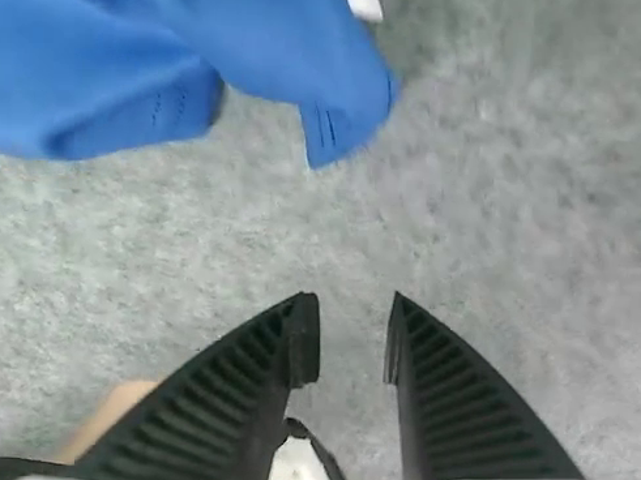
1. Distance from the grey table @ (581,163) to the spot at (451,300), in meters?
0.072 meters
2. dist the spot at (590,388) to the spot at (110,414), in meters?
0.212 meters
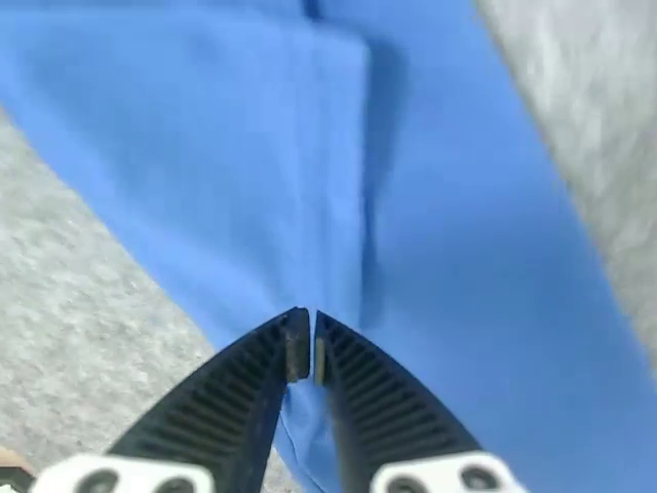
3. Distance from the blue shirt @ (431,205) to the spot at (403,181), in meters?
0.012 meters
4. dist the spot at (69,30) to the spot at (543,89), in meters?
0.139 meters
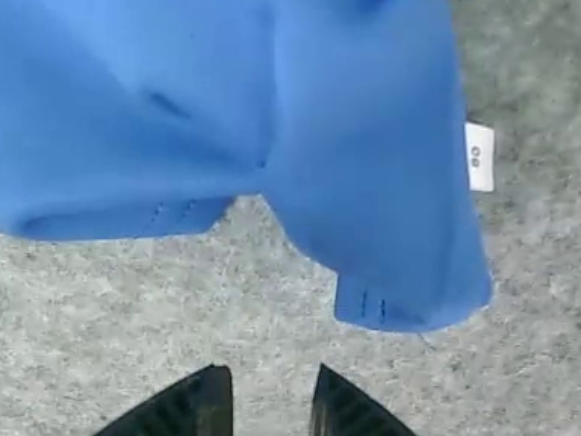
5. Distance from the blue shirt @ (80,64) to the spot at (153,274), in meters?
0.065 meters
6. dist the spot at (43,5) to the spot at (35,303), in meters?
0.091 meters
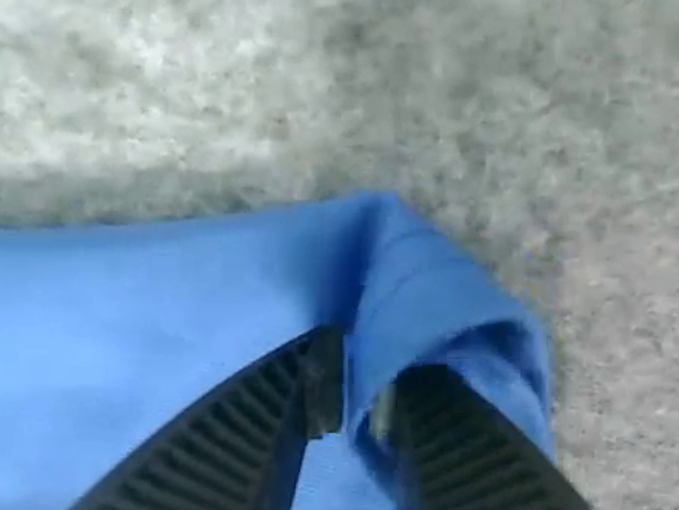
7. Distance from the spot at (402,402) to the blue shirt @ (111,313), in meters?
0.057 meters
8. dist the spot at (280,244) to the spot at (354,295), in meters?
0.016 meters
